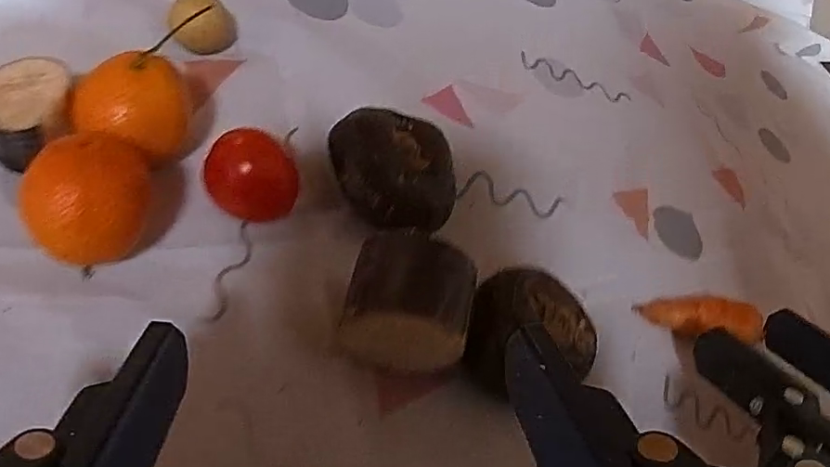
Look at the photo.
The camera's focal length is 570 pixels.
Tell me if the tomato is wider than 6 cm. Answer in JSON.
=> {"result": false}
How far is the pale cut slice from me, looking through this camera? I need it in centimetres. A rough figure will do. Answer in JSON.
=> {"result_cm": 16}
